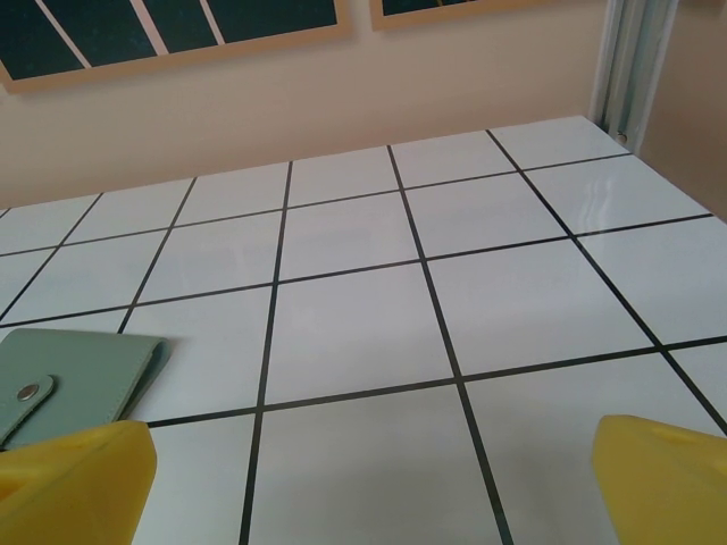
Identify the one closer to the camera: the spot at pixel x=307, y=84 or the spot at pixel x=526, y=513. The spot at pixel x=526, y=513
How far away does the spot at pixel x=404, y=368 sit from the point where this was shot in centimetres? ~23.2 cm
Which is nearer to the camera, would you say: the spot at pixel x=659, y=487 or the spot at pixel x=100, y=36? The spot at pixel x=659, y=487
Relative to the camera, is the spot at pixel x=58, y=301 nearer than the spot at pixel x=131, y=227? Yes
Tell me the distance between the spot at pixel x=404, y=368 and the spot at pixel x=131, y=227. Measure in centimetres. ~29.4 cm
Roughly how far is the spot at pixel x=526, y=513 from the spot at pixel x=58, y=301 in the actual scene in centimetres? ~32.9 cm
